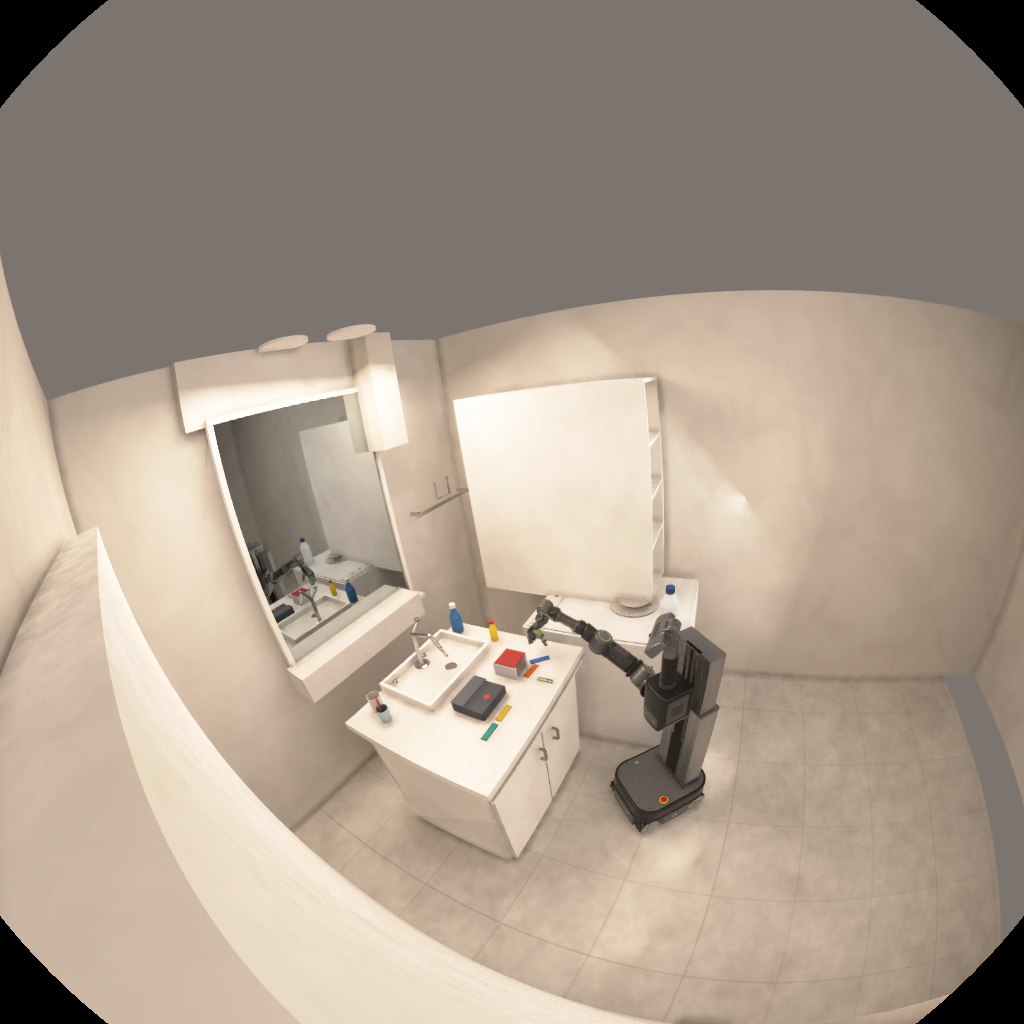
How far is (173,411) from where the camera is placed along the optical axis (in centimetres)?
122.9

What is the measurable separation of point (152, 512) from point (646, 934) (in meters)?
2.857

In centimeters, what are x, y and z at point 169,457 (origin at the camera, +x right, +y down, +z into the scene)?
(-148.2, -23.6, 123.6)

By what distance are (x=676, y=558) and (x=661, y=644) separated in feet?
4.418

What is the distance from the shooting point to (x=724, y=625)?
2409 millimetres

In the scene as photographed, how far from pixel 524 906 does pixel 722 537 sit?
7.805 feet

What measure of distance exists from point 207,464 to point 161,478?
241 mm

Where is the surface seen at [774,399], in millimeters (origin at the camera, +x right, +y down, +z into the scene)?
(1478, -633, 1810)

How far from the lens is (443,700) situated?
1.659 m

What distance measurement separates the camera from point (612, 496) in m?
2.022

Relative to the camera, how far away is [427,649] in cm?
204.1

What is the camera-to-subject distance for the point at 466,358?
267.2 centimetres

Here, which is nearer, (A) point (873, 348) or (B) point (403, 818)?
(A) point (873, 348)

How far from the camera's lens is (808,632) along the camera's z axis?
2.094 metres

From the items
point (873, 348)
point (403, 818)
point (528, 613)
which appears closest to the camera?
point (873, 348)

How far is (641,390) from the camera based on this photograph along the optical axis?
1.755m

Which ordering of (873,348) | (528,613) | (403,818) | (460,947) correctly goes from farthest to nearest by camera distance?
(528,613)
(403,818)
(873,348)
(460,947)

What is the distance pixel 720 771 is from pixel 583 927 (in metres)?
1.194

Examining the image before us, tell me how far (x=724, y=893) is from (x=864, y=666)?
1936 mm

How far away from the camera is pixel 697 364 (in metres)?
1.967

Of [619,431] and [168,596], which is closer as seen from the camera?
[168,596]

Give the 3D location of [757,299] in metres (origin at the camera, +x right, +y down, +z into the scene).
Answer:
(1.355, -1.173, 1.653)
